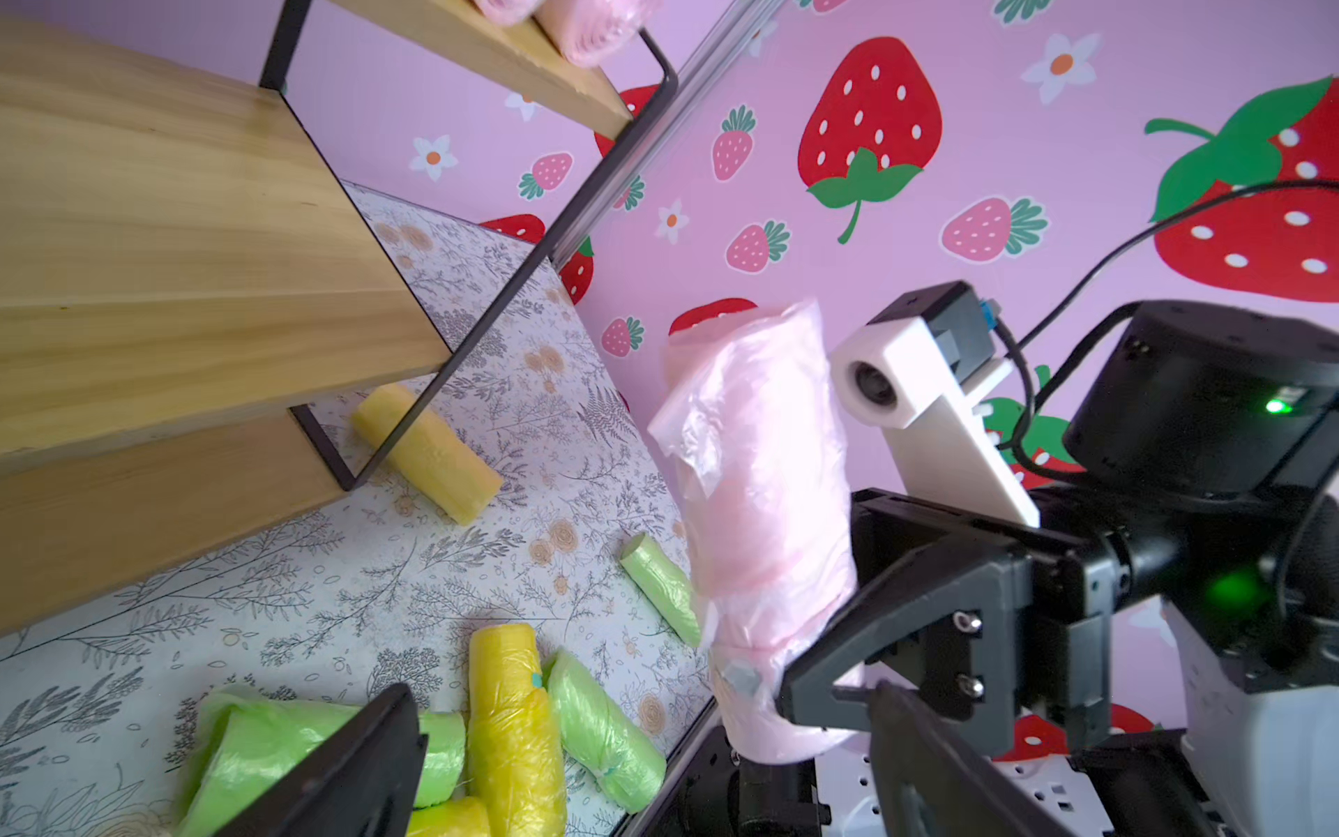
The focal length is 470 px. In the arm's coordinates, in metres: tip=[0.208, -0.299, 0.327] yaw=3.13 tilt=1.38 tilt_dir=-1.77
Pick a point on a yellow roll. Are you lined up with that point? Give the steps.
Yellow roll: at (427, 452)
Going straight down, the gripper lands: below the image
Offset right in the image: about -0.018 m
Offset up in the image: about 0.256 m
Image right, in the arm's axes = (cos(yaw), sin(yaw)) = (cos(3.13), sin(3.13)) = (-1.000, 0.012)
Image up, in the arm's axes = (-sin(yaw), cos(yaw)) = (-0.012, -1.000)
Move = offset right * image right + offset up * image up = -0.018 * (-1.000, 0.012) + 0.256 * (-0.012, -1.000) = (0.015, -0.256) m
Goal = tip + move = (0.208, -0.299) + (0.015, -0.256) = (0.223, -0.555) m
Distance to move = sqrt(0.015^2 + (-0.256)^2) = 0.256 m
Lined up (within 0.02 m)? 0.256 >= 0.02, so no
